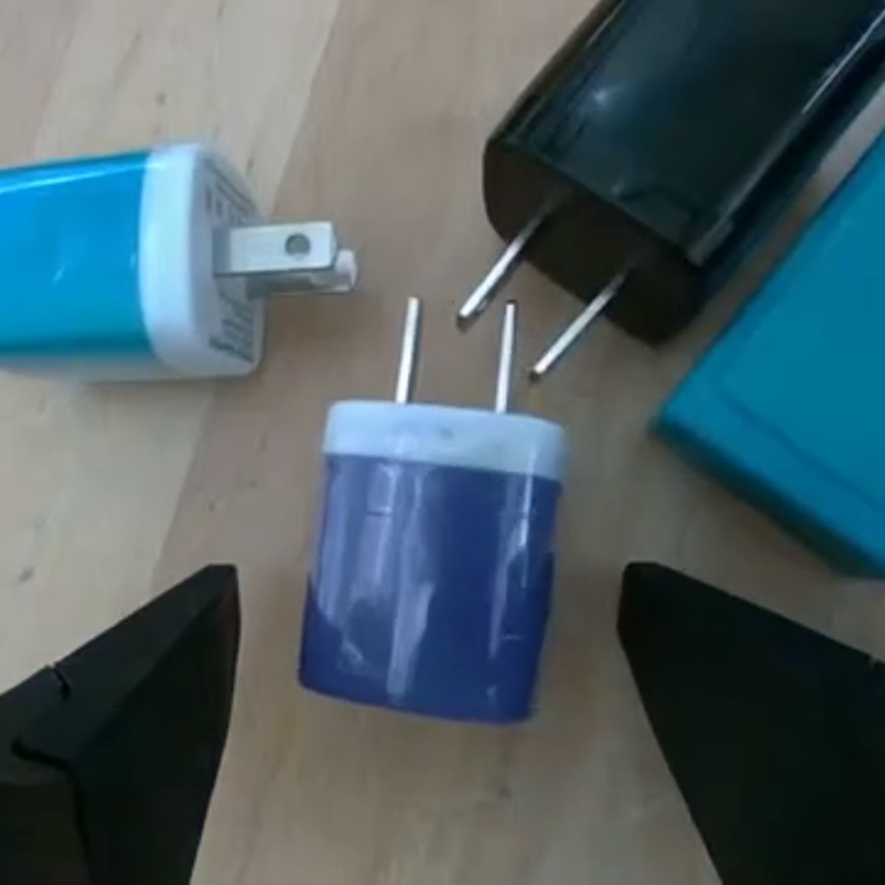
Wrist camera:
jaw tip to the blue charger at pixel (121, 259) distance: 0.06 m
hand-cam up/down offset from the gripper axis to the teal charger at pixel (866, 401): up by 0.03 m
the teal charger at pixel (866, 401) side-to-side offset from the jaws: right by 0.05 m
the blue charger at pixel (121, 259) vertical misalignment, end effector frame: up by 0.04 m
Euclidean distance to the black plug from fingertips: 0.06 m
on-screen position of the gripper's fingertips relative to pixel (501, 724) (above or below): above
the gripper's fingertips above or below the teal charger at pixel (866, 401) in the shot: below
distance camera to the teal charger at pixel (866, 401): 0.09 m
